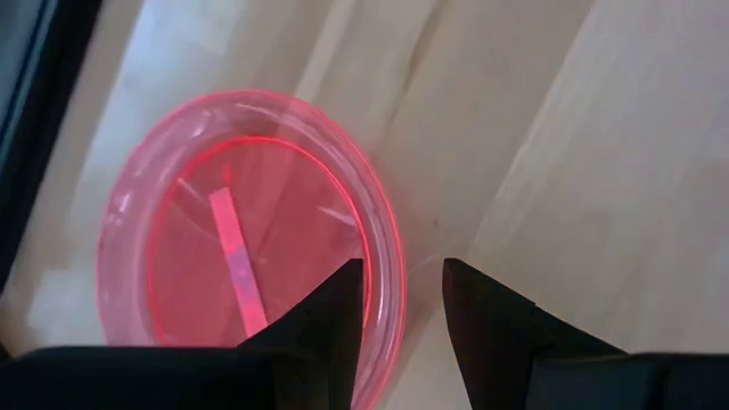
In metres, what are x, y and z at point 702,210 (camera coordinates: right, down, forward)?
(0.101, 0.000, 0.110)

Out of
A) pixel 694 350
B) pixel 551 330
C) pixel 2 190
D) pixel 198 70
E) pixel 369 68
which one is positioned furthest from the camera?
pixel 2 190

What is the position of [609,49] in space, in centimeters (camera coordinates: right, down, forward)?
(8.0, -5.2, 12.0)

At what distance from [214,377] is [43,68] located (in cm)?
24.5

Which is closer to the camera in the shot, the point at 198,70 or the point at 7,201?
the point at 198,70

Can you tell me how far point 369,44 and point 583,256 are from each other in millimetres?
113

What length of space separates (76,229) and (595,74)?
0.266 m

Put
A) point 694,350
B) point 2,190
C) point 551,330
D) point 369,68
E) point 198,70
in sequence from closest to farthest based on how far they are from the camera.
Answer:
point 551,330
point 694,350
point 369,68
point 198,70
point 2,190

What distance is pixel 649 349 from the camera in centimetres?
11.4

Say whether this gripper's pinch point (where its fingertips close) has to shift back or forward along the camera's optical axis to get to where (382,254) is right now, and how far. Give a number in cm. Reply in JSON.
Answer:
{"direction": "forward", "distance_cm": 3.5}

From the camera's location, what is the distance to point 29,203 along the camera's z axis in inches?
8.53

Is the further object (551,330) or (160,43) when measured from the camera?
(160,43)

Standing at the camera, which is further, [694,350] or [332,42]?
[332,42]

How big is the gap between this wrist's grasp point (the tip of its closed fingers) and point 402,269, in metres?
0.031

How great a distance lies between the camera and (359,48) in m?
0.152

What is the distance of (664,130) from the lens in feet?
0.373

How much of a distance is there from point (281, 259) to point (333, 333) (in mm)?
101

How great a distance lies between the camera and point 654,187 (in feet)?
0.375

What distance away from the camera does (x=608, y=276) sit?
0.386 ft

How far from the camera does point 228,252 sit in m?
0.168

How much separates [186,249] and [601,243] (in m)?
0.175

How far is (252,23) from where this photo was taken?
0.172 metres

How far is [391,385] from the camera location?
0.141 meters

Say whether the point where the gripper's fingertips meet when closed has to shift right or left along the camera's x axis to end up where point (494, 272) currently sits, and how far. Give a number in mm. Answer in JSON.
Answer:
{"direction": "right", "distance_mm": 35}

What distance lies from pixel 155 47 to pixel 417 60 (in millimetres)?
144

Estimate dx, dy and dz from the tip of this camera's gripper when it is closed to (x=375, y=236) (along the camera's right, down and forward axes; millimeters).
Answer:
(-7, -8, 36)

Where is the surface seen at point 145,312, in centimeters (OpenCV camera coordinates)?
(-11.3, 5.3, 18.6)
